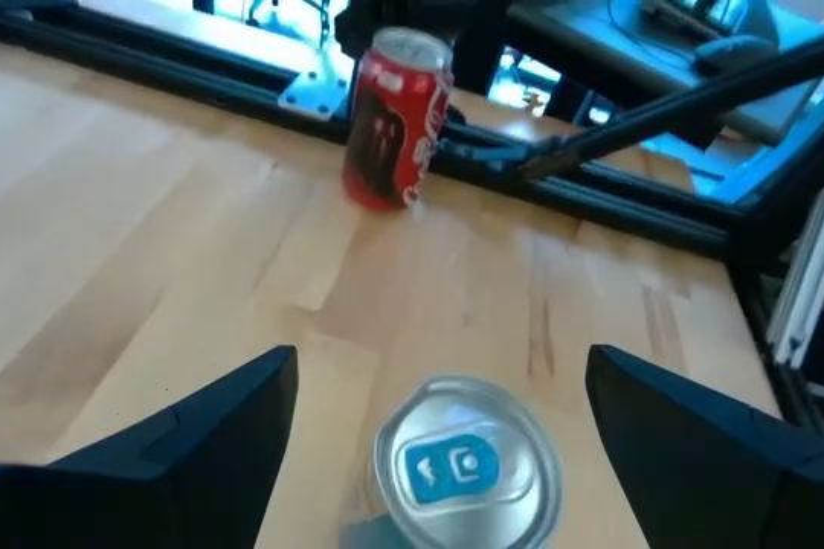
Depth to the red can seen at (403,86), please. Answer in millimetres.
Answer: 318
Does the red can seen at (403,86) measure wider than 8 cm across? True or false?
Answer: false
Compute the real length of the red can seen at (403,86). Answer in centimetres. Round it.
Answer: 13
